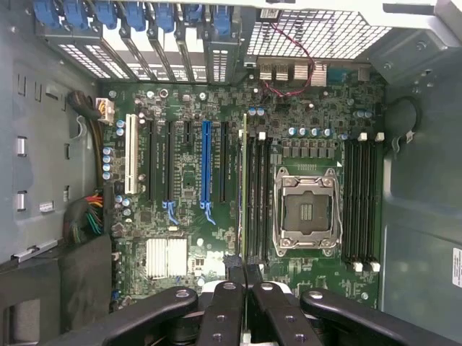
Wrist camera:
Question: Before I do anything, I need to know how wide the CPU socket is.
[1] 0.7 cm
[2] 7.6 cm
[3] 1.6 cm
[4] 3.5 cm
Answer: 2

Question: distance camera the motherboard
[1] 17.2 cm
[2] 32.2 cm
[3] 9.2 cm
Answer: 2

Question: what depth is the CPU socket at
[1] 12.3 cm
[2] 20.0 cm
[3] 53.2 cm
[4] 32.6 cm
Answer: 4

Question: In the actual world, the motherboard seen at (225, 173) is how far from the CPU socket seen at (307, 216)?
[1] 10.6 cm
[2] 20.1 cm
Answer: 1

